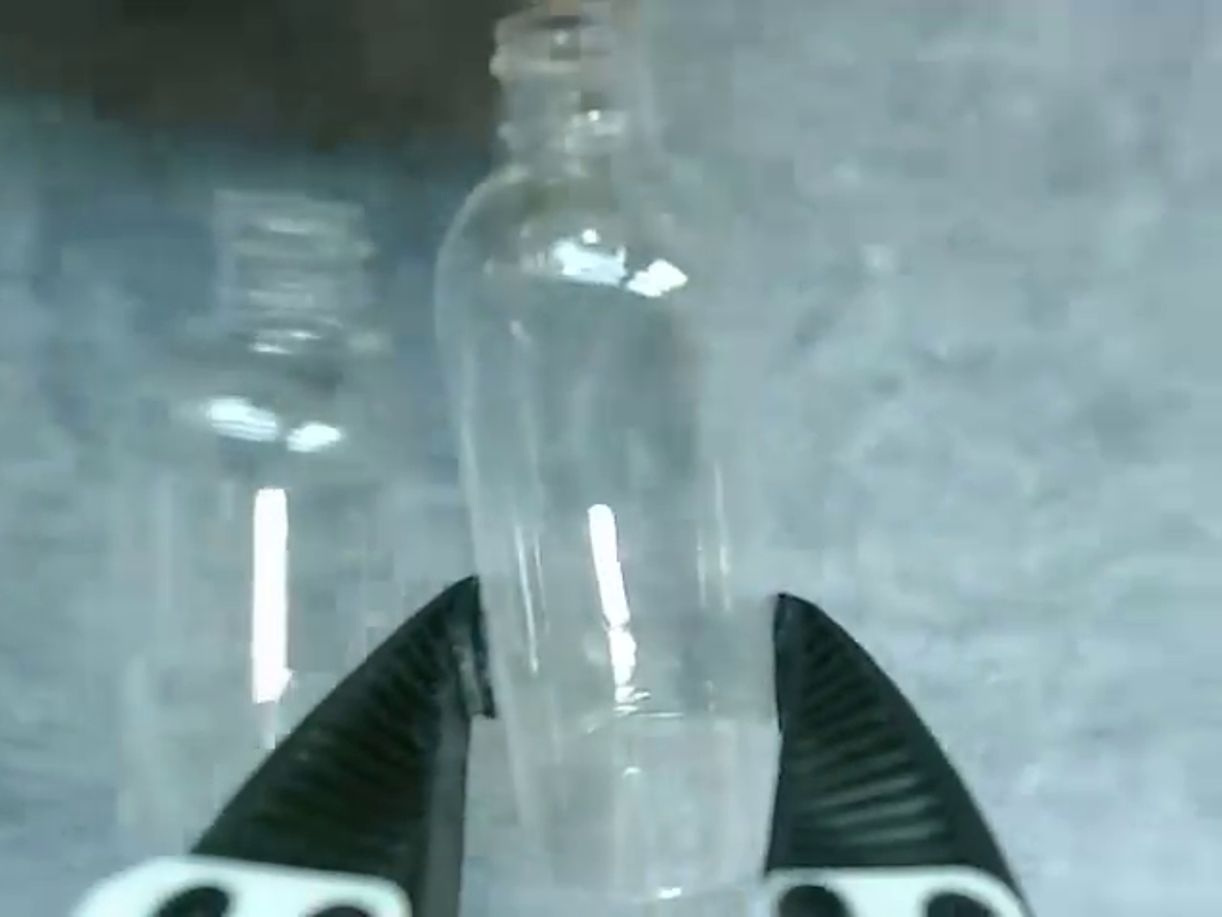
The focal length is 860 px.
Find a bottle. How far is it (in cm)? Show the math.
Position in the image: (631, 658)
Endpoints: (462, 476), (707, 437)
Span in pixels = √((707 - 462)² + (476 - 437)²) = 248 px
Physical span ≈ 3.8 cm
Distance from the camera = focal length × physical span / span in pixels = 860 × 3.8 / 248 = 13.2 cm
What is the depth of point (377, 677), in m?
0.102
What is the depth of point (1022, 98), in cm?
11.3
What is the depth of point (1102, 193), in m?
0.117
